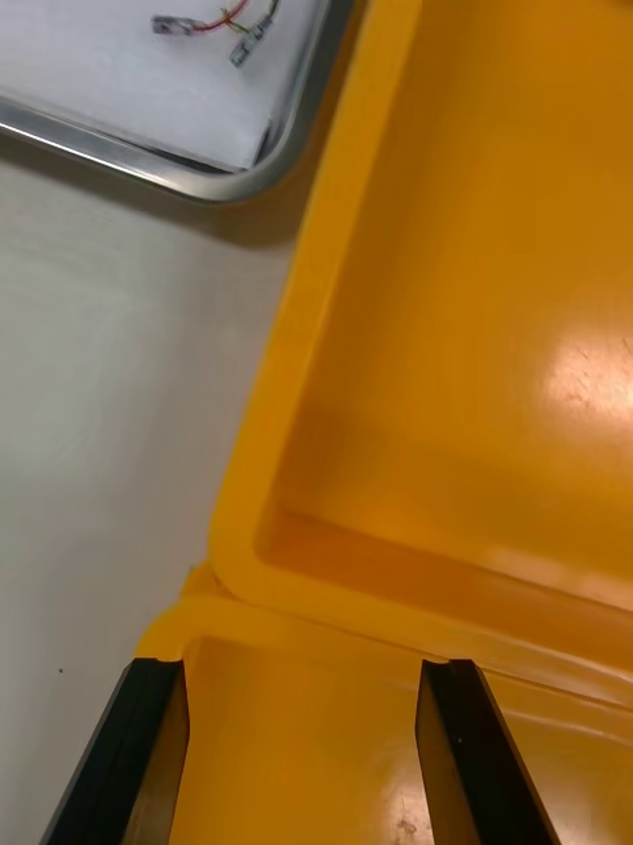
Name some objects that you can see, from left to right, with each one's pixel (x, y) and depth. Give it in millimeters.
white paper sheet: [96, 62]; 227 mm
wire connector: [161, 24]; 226 mm
wire connector: [253, 37]; 229 mm
metal tray: [289, 130]; 216 mm
yellow plastic tray: [301, 732]; 255 mm
yellow plastic tray: [434, 452]; 246 mm

